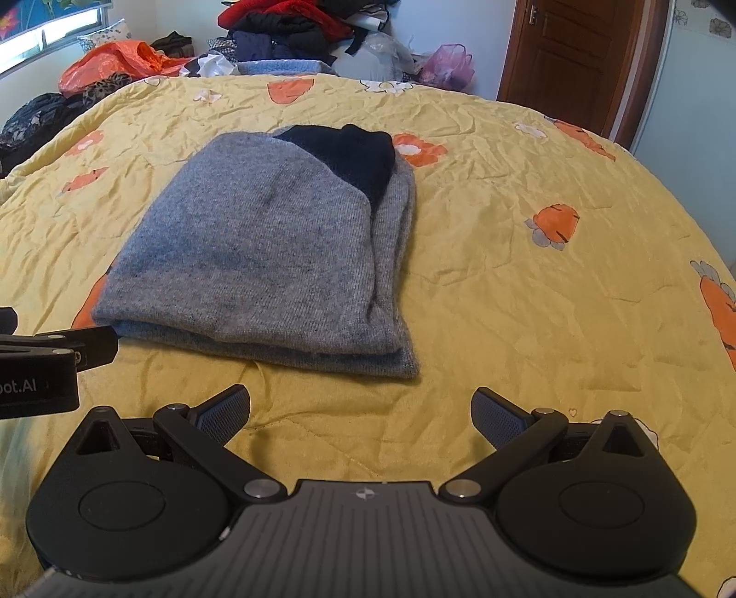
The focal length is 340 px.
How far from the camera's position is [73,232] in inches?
9.91

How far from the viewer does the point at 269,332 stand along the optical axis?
0.171 m

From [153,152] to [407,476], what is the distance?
0.474 metres

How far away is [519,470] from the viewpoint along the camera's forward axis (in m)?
0.062

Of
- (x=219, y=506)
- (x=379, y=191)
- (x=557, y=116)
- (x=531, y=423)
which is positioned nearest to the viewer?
(x=219, y=506)

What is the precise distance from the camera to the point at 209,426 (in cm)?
9.3

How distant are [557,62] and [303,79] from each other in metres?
2.040

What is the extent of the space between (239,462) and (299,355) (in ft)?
0.378

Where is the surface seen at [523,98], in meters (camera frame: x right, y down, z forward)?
(1.066, -1.393, 1.793)

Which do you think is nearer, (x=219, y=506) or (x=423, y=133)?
(x=219, y=506)

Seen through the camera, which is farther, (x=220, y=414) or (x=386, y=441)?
(x=386, y=441)

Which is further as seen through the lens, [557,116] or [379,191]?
[557,116]

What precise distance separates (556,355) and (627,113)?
140.2cm

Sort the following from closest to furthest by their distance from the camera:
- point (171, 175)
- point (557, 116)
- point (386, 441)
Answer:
point (386, 441), point (171, 175), point (557, 116)

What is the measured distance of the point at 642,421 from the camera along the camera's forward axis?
0.523 feet

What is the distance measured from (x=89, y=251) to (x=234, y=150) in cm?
16.7

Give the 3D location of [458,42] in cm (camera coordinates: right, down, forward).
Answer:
(61.4, -170.6, 165.4)

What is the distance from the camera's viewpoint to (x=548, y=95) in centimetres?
172.6

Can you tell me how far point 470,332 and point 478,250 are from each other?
0.083 m

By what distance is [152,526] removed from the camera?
0.039m

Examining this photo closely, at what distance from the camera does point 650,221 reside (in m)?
0.332

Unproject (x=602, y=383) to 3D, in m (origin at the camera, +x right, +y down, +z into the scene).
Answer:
(0.156, 0.050, 0.180)

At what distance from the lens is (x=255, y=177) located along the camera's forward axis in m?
0.233
